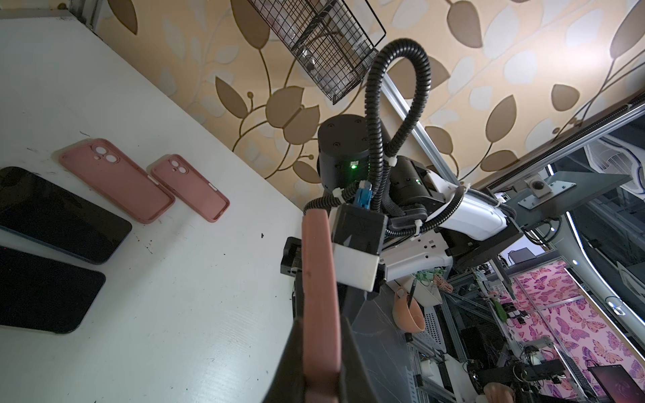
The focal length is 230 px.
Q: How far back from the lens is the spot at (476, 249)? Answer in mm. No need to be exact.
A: 397
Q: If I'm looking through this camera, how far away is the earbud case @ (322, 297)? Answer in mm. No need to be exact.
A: not in view
